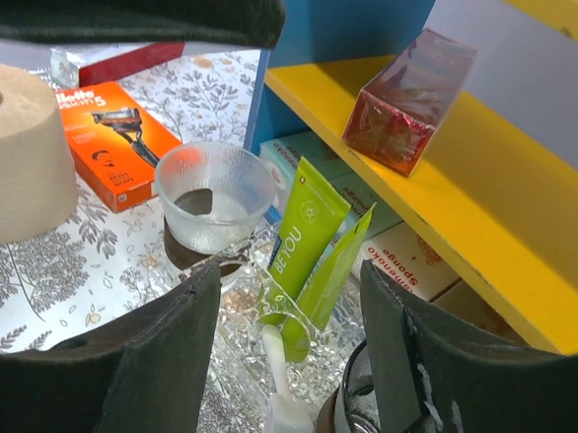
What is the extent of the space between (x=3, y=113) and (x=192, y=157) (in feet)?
0.438

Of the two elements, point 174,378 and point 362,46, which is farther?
point 362,46

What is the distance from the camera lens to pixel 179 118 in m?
0.491

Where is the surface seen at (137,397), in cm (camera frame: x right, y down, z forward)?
(-2.8, 3.4, 7.2)

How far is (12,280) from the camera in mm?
303

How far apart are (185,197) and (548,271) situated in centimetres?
26.0

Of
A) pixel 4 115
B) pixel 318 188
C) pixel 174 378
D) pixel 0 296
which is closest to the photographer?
pixel 174 378

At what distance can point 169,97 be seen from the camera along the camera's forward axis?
52.0 centimetres

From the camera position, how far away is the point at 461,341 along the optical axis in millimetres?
76

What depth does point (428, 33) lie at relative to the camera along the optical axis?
1.230 ft

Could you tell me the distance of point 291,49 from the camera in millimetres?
332

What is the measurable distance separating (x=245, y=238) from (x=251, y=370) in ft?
0.350

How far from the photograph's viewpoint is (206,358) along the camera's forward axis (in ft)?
0.408

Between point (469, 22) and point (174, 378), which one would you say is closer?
point (174, 378)

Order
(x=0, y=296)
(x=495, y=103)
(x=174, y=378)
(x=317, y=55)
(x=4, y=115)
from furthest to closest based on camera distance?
(x=495, y=103)
(x=317, y=55)
(x=0, y=296)
(x=4, y=115)
(x=174, y=378)

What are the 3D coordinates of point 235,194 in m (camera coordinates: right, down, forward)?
(-0.043, -0.017, 0.315)

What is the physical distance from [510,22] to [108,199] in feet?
1.680

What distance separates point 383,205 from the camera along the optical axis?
1.181 feet

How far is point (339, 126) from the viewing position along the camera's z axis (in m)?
0.295

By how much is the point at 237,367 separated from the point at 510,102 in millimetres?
446

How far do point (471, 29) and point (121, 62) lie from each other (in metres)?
0.462

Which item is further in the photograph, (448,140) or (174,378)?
(448,140)

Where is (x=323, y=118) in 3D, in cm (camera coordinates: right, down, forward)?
(2.6, -7.5, 29.8)
